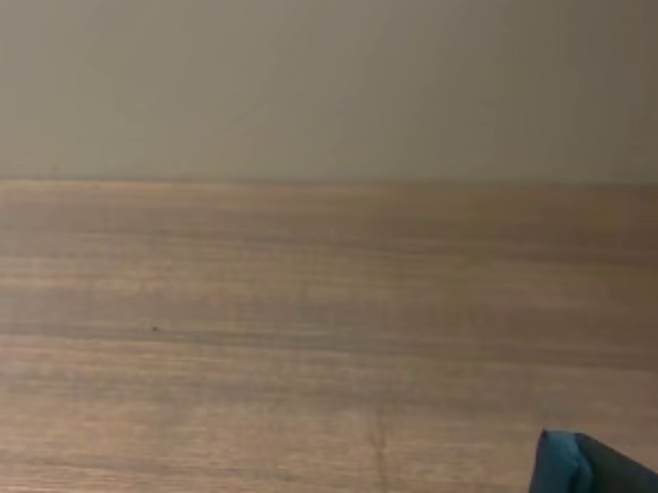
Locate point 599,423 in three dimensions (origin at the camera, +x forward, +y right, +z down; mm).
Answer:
(397, 132, 88)

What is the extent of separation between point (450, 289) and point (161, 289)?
0.191 meters

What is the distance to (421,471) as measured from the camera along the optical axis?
356 mm

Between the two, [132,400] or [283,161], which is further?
[283,161]

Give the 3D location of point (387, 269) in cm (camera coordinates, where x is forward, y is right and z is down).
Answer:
(51.5, 3.8, 1.5)

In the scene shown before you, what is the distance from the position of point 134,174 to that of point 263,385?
296 millimetres

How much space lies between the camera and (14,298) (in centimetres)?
44.6

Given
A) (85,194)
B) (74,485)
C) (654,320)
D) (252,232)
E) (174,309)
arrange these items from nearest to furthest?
(74,485), (174,309), (654,320), (252,232), (85,194)

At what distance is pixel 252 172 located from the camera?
24.90 inches

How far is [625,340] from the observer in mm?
463

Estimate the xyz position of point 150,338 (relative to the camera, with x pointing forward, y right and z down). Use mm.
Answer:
(424, -107, 55)

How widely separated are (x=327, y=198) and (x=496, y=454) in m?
0.289

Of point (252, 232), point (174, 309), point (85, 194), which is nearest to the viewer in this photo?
point (174, 309)

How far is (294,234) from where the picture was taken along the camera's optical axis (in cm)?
55.1

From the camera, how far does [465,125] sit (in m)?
0.632

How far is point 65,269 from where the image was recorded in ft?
1.576

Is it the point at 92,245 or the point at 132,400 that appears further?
the point at 92,245

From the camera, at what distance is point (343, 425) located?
1.237 ft

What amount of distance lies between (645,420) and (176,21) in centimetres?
41.6

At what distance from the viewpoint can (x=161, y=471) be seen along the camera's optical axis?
33.6 cm

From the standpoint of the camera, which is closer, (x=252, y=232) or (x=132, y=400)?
(x=132, y=400)

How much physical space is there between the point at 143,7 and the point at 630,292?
1.329 ft

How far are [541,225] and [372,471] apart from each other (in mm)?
306
